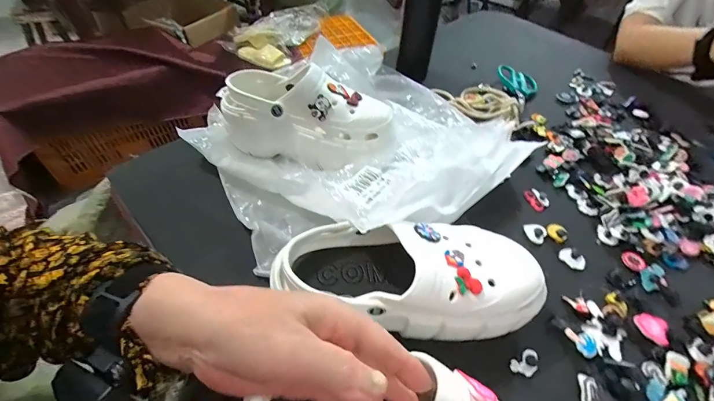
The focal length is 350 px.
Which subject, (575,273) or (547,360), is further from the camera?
(575,273)

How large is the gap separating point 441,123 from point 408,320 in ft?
1.156

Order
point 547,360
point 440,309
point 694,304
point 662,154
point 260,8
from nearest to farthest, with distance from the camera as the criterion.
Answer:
1. point 440,309
2. point 547,360
3. point 694,304
4. point 662,154
5. point 260,8

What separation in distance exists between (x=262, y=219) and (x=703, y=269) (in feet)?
1.771

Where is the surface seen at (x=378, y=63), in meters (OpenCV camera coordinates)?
(0.039, -0.246, 0.620)

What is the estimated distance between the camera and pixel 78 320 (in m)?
0.220

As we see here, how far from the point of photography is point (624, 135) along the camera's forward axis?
56.9 centimetres

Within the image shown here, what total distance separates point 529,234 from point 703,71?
1.662ft

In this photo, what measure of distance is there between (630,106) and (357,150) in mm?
547

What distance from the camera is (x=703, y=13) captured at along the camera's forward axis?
76.2 centimetres

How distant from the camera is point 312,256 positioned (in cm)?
34.5

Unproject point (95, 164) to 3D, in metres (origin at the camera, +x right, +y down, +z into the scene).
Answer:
(-1.236, -0.171, 1.633)

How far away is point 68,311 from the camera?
0.220m

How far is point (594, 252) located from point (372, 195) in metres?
0.298

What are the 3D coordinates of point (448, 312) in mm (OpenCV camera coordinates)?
(79, 97, 298)

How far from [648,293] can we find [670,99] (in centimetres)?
52.3

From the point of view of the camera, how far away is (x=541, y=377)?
1.085 ft

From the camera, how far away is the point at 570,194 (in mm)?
493

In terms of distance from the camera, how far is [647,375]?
0.336 m

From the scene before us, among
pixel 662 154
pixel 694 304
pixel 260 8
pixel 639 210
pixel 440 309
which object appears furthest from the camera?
pixel 260 8

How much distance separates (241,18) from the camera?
2086 mm

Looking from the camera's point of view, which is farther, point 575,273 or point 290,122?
point 290,122
